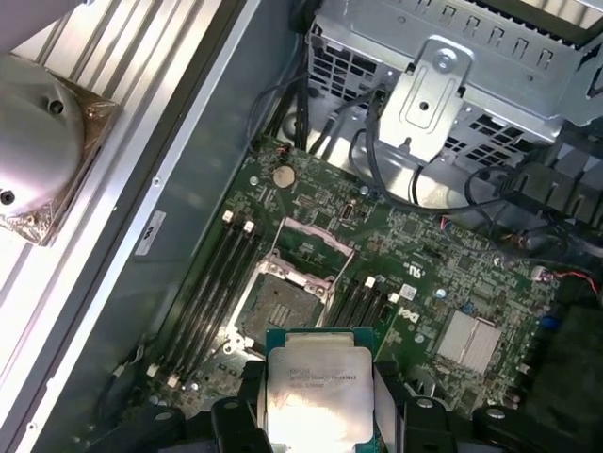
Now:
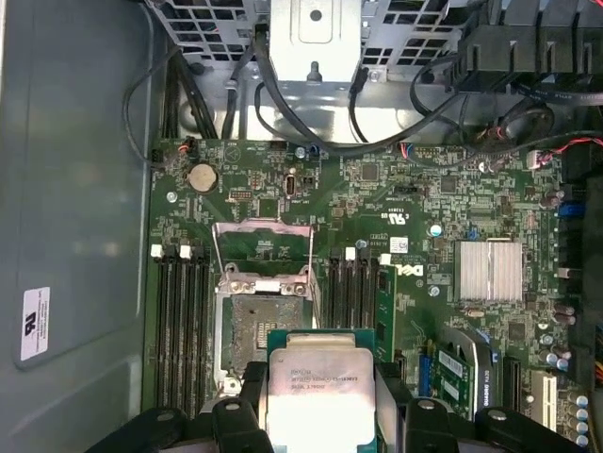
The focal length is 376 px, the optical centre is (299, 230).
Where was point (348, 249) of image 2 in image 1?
[369, 278]
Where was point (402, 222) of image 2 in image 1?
[418, 276]
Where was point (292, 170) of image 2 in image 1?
[353, 201]
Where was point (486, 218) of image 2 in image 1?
[483, 301]
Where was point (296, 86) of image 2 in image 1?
[387, 146]
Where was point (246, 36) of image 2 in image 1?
[364, 89]
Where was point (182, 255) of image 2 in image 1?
[245, 227]
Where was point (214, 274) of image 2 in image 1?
[260, 252]
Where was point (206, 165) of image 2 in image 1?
[290, 169]
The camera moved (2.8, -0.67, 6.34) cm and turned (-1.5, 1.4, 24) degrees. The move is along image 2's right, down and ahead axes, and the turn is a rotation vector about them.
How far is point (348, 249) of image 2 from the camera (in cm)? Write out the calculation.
In image 1: (369, 278)
Lens distortion: small
With the camera's turn undone = (369, 278) rotated by (1.5, -1.4, -24) degrees = (371, 238)
Parallax in x = 371 − 348 = 23 px
Pixels from centre = 371 − 299 = 72 px
Depth = (focal length × move right − pixels from centre × move ahead) ÷ parallax = (376 × 2.8 − 72 × 6.34) ÷ 23 = (1052.8 − 456.48) ÷ 23 = 596.32 ÷ 23 = 25.9 cm
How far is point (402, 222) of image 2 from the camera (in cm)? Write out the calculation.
In image 1: (418, 276)
Lens distortion: small
With the camera's turn undone = (418, 276) rotated by (1.5, -1.4, -24) degrees = (414, 216)
Parallax in x = 414 − 402 = 12 px
Pixels from centre = 414 − 299 = 115 px
Depth = (focal length × move right − pixels from centre × move ahead) ÷ parallax = (376 × 2.8 − 115 × 6.34) ÷ 12 = (1052.8 − 729.1) ÷ 12 = 323.7 ÷ 12 = 27.0 cm
